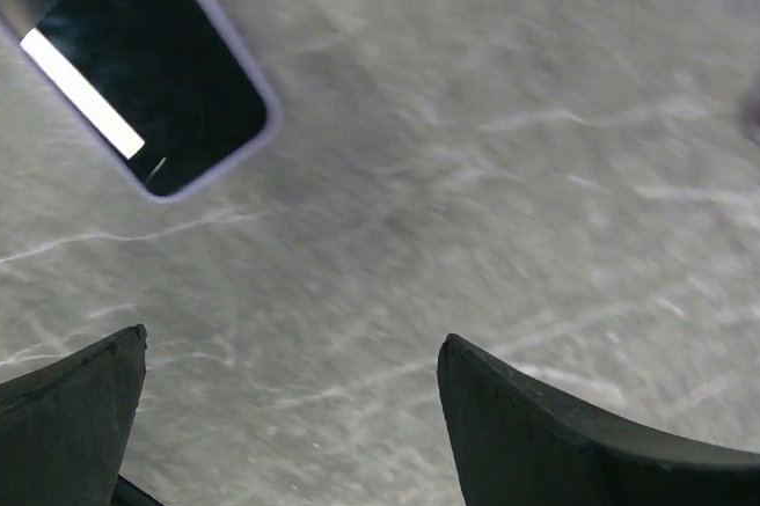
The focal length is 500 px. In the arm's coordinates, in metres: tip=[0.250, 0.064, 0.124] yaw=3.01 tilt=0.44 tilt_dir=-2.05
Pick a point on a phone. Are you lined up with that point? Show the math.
Phone: at (147, 63)
Where the gripper would land: (264, 207)
Gap right in the picture ~ -0.047 m
Gap up in the picture ~ 0.069 m
Picture right, in the arm's axes = (cos(yaw), sin(yaw)) = (cos(3.01), sin(3.01)) = (-0.991, 0.131)
Picture up, in the arm's axes = (-sin(yaw), cos(yaw)) = (-0.131, -0.991)
Move = gap right * picture right + gap up * picture up = -0.047 * (-0.991, 0.131) + 0.069 * (-0.131, -0.991) = (0.038, -0.075) m
New position = tip + move = (0.250, 0.064) + (0.038, -0.075) = (0.288, -0.011) m
Distance to move = sqrt(0.038**2 + (-0.075)**2) = 0.084 m
Lined up (within 0.02 m)? 0.084 >= 0.02, so no
